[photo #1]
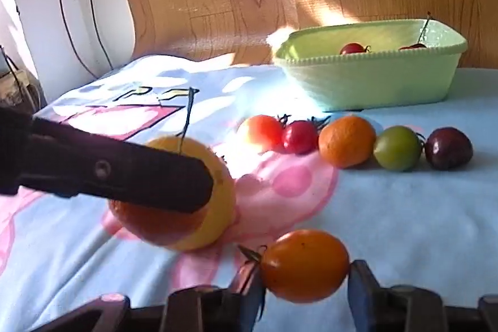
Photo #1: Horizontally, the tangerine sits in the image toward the right.
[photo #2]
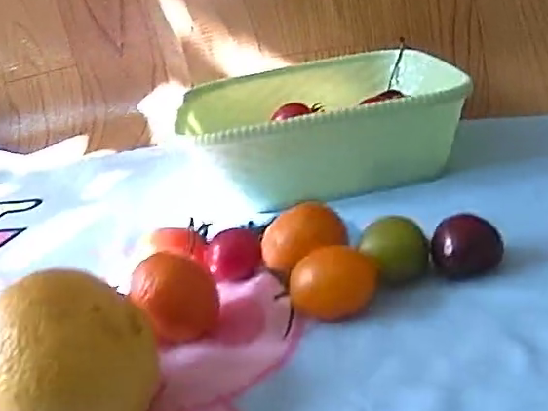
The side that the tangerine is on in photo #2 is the left.
